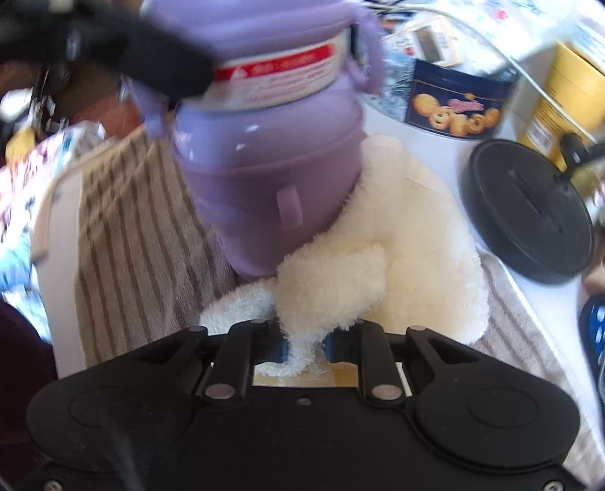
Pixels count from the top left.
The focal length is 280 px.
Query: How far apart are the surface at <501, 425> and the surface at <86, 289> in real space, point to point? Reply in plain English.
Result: ~27.7 centimeters
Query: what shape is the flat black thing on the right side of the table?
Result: it's round, like a disc.
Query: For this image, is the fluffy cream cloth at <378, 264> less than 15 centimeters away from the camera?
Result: Yes.
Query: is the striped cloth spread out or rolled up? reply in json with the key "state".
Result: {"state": "spread out"}
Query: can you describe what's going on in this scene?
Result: a black gripper is reaching over a cluttered white table, with its jaws at a fluffy cream item. a purple container with a red and white label is just beyond it, and a brown striped cloth lies underneath. packets, a yellow container and a round black object sit around the right side.
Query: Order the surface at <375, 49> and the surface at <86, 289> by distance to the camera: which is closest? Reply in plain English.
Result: Going with the surface at <375, 49>.
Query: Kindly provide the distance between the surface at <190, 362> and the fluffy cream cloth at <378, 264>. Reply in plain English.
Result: Around 8.1 centimeters, point to point.
